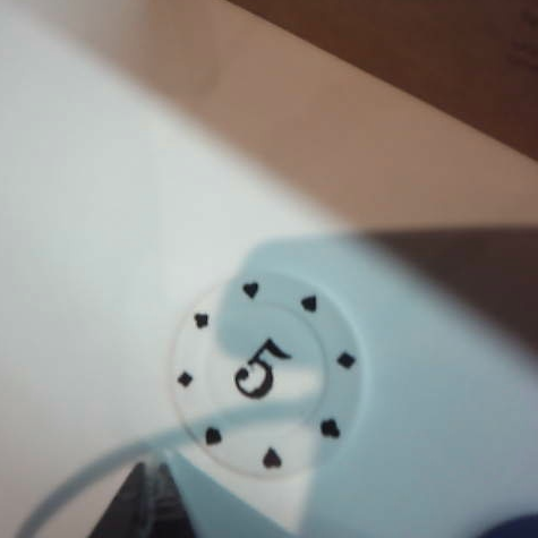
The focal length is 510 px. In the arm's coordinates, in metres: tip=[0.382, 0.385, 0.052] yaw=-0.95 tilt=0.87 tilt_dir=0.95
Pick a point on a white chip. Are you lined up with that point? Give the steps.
White chip: pixel (267, 375)
Where the gripper would land if lowered straight down: (172, 460)
Gap right in the image: about 0.020 m
Gap up in the image: about 0.016 m
Image right, in the arm's axes = (cos(yaw), sin(yaw)) = (cos(-0.95), sin(-0.95)) = (0.582, -0.813)
Image up, in the arm's axes = (-sin(yaw), cos(yaw)) = (0.813, 0.582)
Move = gap right * image right + gap up * image up = 0.020 * (0.582, -0.813) + 0.016 * (0.813, 0.582) = (0.025, -0.007) m
New position = tip + move = (0.382, 0.385) + (0.025, -0.007) = (0.407, 0.378) m
Length of the move = sqrt(0.025^2 + (-0.007)^2) = 0.026 m
Lined up (within 0.02 m)? 0.026 >= 0.02, so no
